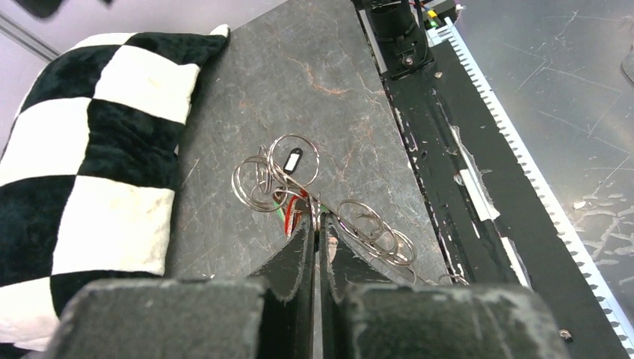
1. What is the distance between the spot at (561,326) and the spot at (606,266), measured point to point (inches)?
2.8
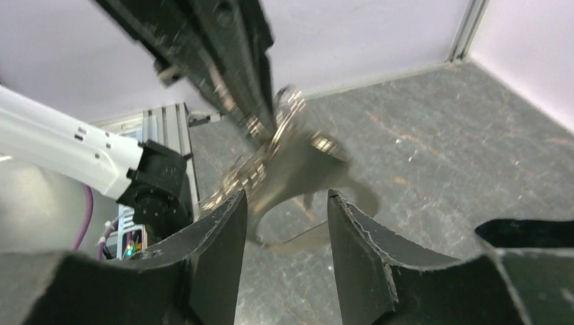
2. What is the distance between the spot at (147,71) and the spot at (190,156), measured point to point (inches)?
8.2
